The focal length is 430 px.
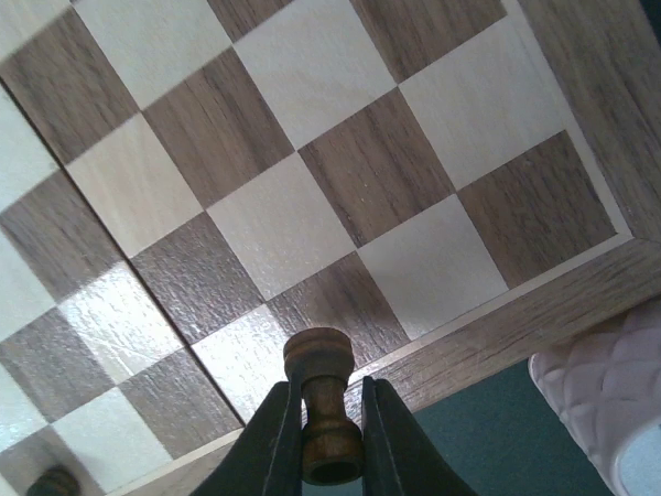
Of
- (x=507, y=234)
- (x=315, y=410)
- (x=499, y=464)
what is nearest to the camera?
(x=315, y=410)

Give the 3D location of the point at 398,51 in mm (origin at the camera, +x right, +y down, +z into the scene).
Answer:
(16, -48, 105)

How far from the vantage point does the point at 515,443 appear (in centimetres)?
15.4

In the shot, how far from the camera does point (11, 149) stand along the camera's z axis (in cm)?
11.6

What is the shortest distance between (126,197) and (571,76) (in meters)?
0.118

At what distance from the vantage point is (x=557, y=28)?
102mm

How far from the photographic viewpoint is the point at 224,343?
0.125 metres

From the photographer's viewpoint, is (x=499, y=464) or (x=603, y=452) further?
(x=499, y=464)

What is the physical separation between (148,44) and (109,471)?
0.434 feet

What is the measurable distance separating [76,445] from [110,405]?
0.85 inches

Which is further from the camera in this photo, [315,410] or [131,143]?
[131,143]

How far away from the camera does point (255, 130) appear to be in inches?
4.38

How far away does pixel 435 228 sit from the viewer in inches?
4.49

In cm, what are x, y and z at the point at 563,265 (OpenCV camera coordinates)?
(6.1, 0.4, 11.4)

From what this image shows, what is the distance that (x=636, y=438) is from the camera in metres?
0.097

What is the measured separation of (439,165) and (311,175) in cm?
3.3

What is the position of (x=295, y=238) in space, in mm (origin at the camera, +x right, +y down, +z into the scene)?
(-9, -3, 117)

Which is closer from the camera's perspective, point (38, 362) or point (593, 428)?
point (593, 428)

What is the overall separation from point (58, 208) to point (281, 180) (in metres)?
0.065

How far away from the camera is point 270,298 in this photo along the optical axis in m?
0.121

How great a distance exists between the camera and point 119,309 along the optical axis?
0.125 meters

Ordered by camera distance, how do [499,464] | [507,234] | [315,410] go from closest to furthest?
[315,410]
[507,234]
[499,464]

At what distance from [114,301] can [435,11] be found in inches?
4.58
